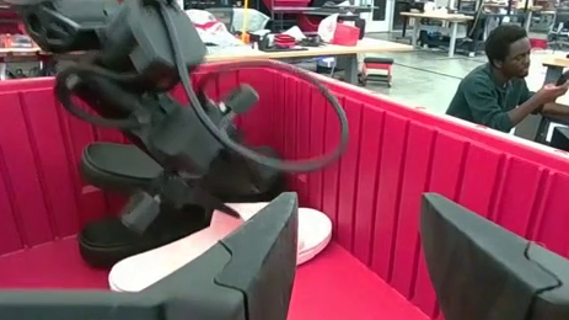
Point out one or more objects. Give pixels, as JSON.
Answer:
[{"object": "seated person", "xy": [503, 76]}]

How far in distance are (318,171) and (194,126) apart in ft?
0.575

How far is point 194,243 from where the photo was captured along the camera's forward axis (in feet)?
1.526

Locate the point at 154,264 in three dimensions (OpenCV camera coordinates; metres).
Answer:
(-0.133, 0.106, 0.426)

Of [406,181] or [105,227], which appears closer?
[406,181]

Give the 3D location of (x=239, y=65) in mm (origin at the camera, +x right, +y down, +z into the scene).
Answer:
(-62, -130, 549)

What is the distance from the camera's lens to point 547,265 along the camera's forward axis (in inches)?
2.43

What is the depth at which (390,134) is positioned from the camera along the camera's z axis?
1.202 feet

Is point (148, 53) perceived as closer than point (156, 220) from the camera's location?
Yes

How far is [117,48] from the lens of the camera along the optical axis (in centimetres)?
32.8

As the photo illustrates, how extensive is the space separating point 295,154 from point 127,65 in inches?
9.76

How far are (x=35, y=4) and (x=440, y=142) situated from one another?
0.364 meters

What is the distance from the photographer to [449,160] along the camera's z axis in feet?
1.027

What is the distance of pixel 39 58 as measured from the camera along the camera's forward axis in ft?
6.168

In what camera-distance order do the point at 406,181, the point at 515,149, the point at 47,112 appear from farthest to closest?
the point at 47,112, the point at 406,181, the point at 515,149

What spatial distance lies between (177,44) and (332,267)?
286 mm

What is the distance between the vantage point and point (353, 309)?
0.398m

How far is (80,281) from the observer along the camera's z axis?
1.437 ft
